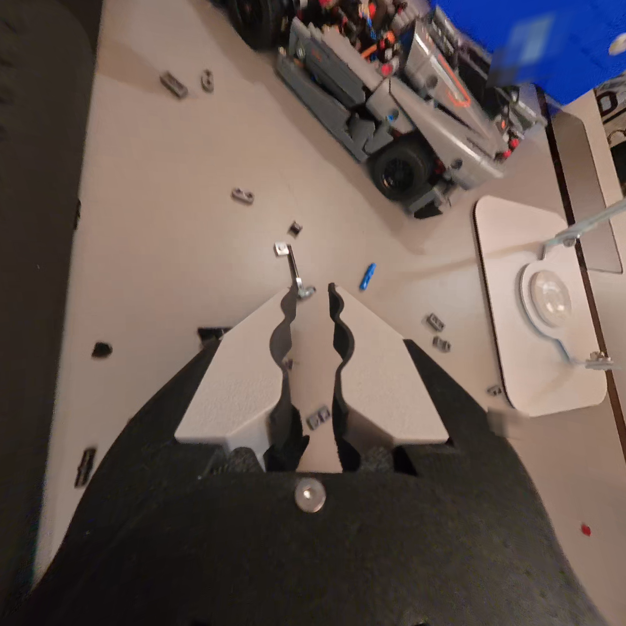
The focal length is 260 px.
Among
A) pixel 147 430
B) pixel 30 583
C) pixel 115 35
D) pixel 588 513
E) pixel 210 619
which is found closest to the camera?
pixel 210 619

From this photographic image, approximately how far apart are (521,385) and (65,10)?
42.5 cm

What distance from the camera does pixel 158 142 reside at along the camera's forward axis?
172mm

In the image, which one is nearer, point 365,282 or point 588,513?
point 365,282

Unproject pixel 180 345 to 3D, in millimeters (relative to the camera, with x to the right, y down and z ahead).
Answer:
(-78, 19, 155)

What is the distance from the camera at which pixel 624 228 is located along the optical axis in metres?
0.40

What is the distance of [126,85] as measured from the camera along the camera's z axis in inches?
6.74

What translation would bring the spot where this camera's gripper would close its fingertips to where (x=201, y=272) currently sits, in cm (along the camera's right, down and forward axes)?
(-7.1, -1.1, 1.5)

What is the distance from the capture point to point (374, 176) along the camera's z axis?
0.23 metres

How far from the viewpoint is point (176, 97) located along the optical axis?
182mm

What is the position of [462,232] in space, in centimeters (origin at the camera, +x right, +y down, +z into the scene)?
(15.1, -8.1, 26.4)

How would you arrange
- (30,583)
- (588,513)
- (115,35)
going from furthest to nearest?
1. (588,513)
2. (115,35)
3. (30,583)

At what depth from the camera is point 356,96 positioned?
19.1 cm

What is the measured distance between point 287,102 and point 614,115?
2640mm

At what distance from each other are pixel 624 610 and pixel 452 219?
1.314 feet

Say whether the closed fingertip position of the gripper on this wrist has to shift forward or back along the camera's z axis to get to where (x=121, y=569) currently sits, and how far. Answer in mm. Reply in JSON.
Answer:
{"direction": "back", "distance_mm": 112}

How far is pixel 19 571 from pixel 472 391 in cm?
29.0

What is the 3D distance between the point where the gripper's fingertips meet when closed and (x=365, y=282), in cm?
6.7

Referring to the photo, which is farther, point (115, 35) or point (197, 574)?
point (115, 35)

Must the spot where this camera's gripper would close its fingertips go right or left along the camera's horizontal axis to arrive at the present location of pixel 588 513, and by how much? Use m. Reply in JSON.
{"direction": "right", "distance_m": 0.264}

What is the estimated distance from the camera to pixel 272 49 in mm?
220

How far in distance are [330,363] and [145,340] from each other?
116 mm

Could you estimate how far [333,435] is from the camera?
17.8 cm

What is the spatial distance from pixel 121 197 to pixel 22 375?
10.7 cm

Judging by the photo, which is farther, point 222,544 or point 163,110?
point 163,110

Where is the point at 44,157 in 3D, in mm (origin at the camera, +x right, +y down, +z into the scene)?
(-134, -78, 131)

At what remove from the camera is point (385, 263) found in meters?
0.22
